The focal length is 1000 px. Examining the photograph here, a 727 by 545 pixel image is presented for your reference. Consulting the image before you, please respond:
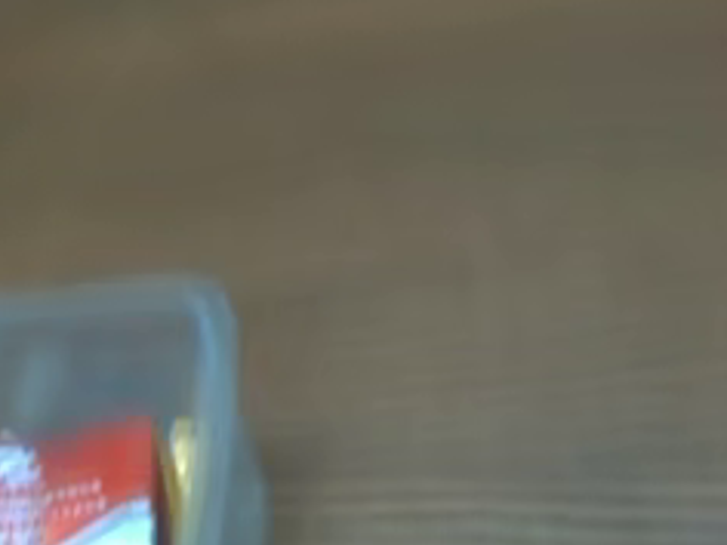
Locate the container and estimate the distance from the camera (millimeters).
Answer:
(211, 494), 283 millimeters

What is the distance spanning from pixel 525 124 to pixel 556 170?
0.038m

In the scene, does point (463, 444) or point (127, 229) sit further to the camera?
point (127, 229)

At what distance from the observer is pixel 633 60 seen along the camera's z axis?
0.519m

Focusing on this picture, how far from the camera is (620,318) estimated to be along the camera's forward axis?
408 mm

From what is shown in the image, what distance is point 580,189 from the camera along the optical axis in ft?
1.519

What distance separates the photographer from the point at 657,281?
418 millimetres

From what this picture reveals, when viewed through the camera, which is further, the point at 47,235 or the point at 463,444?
the point at 47,235

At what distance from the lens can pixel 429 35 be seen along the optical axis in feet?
1.853

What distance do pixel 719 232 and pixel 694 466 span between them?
118 mm

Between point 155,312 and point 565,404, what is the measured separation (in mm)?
160

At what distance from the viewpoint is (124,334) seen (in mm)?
341

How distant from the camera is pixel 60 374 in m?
0.352

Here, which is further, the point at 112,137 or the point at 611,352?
the point at 112,137

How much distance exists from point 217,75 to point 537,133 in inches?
7.56

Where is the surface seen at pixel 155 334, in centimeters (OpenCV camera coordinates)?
(-7.0, 2.1, 34.0)

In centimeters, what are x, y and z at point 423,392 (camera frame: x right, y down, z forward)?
(2.4, 4.8, 40.1)

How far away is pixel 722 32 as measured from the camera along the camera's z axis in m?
0.522
